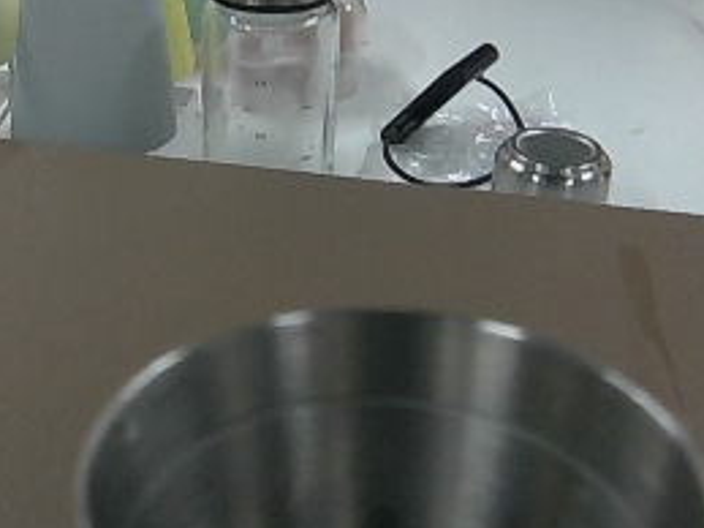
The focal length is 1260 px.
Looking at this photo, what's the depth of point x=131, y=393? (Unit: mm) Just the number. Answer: 211
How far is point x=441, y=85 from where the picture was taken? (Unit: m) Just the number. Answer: 0.694
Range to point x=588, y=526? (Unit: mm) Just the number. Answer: 222
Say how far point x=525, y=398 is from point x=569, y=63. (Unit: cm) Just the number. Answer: 66.7
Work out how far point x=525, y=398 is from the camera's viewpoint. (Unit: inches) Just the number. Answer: 8.9
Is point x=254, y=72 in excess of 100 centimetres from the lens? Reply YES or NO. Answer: NO.
